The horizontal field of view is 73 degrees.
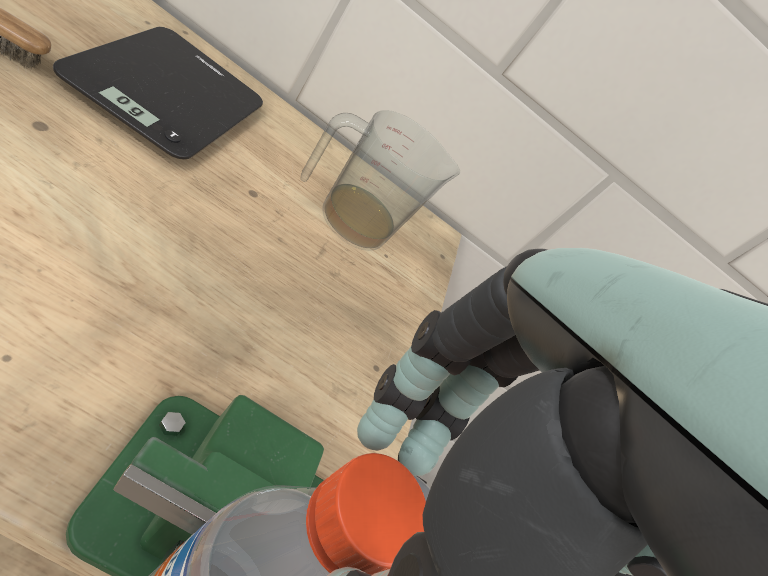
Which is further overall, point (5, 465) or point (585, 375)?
point (5, 465)

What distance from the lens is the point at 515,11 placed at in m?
0.660

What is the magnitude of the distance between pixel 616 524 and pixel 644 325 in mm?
27

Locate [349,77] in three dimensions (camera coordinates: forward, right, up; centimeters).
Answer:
(76.3, -5.1, 31.3)

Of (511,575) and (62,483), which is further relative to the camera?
(62,483)

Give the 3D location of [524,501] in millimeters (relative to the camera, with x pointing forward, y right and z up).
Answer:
(72, 20, -30)

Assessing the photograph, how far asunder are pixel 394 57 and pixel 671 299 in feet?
2.409

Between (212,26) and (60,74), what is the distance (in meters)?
0.291

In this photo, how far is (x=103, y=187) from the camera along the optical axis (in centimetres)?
51.4

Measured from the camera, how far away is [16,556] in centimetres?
81.8

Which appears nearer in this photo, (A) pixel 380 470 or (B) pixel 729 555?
(B) pixel 729 555

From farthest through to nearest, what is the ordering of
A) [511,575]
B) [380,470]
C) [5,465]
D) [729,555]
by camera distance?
[5,465], [380,470], [511,575], [729,555]

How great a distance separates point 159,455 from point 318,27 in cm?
65.1

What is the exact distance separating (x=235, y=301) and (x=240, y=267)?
47mm

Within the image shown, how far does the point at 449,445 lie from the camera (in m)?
1.220

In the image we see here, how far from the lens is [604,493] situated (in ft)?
0.228

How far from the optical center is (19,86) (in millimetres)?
531

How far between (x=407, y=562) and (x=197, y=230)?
510 millimetres

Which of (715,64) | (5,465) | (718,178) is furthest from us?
(718,178)

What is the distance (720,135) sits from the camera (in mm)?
683

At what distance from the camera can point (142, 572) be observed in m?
0.334

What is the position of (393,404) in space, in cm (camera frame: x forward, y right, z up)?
(17.2, 0.3, -3.9)

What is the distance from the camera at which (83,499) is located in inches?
13.84
